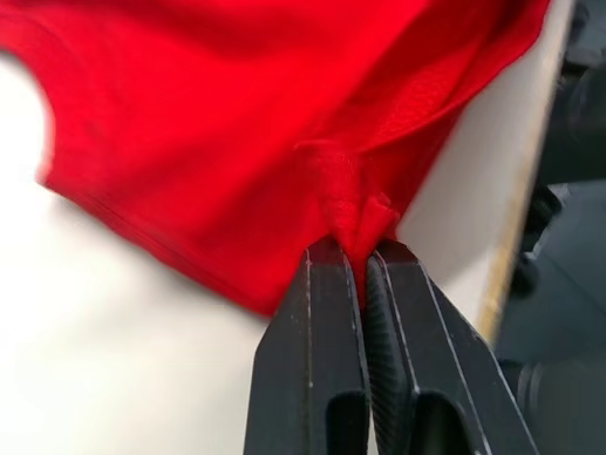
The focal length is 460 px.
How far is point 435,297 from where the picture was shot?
2.72 inches

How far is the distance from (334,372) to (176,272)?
0.285 ft

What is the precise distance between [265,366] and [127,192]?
0.335ft

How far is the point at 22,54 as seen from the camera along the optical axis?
0.600ft

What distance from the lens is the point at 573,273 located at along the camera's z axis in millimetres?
840

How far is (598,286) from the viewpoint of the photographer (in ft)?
2.733

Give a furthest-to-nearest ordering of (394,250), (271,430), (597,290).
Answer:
(597,290), (394,250), (271,430)

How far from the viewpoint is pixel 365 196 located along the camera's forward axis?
0.088 m

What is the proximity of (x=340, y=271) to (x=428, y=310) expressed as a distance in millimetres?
15

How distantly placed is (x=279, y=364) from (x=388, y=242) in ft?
0.103

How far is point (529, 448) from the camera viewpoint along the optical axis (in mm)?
55

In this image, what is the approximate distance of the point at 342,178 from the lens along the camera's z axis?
8.9 centimetres

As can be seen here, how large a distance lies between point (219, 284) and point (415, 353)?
8.2cm

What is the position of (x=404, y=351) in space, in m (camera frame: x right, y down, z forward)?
(0.014, 0.017, 0.063)

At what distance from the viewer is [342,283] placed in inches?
2.84

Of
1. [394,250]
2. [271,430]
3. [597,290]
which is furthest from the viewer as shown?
[597,290]

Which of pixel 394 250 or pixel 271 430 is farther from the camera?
pixel 394 250

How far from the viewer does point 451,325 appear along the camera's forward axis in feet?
0.216

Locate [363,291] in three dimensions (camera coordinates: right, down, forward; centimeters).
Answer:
(1.0, 1.1, 7.7)

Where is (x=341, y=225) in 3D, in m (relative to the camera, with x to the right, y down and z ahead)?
(0.007, 0.000, 0.083)

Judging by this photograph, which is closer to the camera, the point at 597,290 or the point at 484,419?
the point at 484,419

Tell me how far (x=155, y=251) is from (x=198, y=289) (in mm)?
18
